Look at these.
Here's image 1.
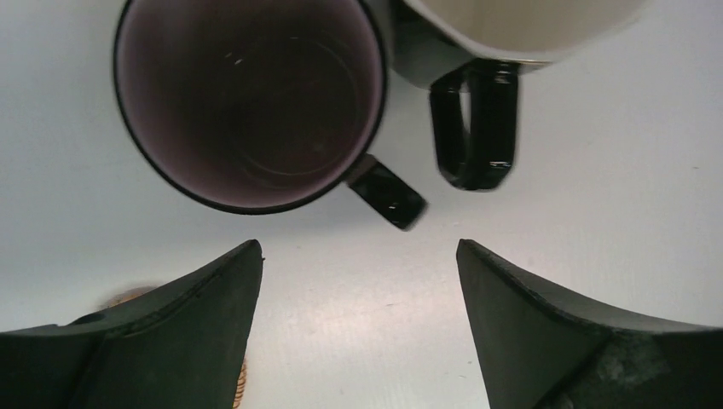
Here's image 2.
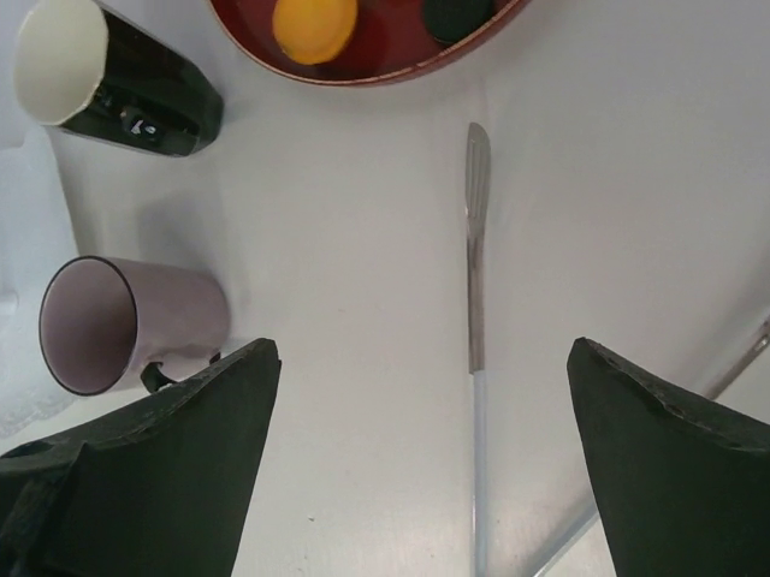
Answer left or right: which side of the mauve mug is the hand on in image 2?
right
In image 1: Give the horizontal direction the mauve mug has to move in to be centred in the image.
right
